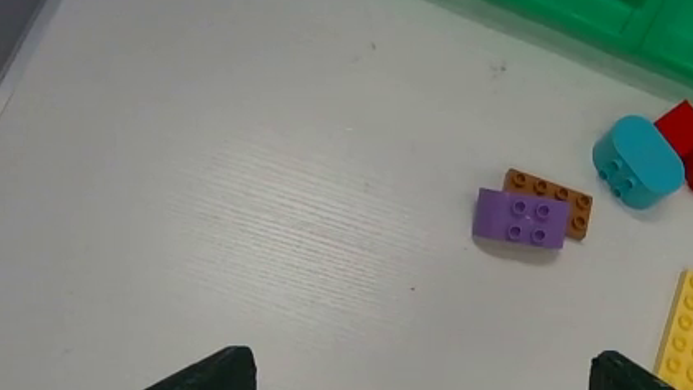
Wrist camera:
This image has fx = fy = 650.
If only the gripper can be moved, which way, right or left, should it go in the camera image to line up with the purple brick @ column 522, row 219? right
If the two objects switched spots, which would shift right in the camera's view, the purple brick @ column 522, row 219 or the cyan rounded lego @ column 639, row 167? the purple brick
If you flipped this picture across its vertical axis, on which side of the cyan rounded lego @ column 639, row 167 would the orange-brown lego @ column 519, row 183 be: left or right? right
